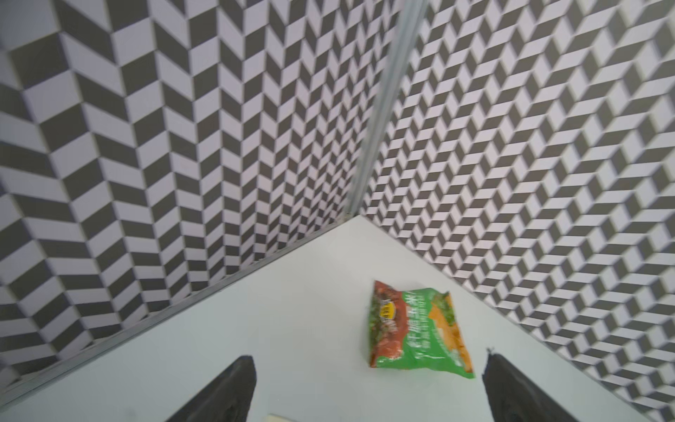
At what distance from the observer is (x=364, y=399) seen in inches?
11.04

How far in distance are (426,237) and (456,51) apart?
0.33 meters

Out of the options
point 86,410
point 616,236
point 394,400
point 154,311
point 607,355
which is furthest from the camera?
point 607,355

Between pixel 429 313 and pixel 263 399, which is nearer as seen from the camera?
pixel 263 399

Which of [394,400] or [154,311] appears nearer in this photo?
[394,400]

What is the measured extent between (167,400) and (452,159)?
50.7cm

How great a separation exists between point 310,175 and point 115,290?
0.30 metres

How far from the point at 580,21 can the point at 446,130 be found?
0.655 ft

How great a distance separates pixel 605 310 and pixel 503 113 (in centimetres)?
35.2

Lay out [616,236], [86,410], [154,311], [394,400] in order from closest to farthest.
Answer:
[86,410]
[394,400]
[154,311]
[616,236]

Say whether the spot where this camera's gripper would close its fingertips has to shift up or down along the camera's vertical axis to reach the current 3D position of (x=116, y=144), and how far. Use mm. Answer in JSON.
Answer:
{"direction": "up", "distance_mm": 115}

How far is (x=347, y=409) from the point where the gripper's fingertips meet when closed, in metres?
0.22

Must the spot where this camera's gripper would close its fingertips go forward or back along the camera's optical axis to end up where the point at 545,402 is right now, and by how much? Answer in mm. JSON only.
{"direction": "back", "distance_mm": 28}

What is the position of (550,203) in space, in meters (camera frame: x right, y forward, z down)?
(0.315, 0.387, -0.037)

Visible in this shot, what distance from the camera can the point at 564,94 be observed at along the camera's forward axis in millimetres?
338

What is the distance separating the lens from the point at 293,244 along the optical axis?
1.489 feet

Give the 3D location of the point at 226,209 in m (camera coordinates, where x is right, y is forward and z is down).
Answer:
(-0.183, 0.327, -0.022)

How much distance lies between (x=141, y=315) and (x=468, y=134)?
0.56 metres

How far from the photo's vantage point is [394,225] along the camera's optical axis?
1.861 ft

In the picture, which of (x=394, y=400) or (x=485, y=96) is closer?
(x=394, y=400)

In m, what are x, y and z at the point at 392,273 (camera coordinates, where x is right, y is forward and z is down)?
(0.071, 0.482, 0.089)

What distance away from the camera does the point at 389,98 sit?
0.47m

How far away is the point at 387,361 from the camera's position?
30.2cm

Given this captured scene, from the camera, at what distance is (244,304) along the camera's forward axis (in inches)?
12.77

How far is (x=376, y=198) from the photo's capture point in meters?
0.57

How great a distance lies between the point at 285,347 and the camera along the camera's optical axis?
0.30 metres

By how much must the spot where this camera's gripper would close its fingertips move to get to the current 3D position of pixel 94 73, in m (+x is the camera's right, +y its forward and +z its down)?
(-0.188, 0.073, -0.153)
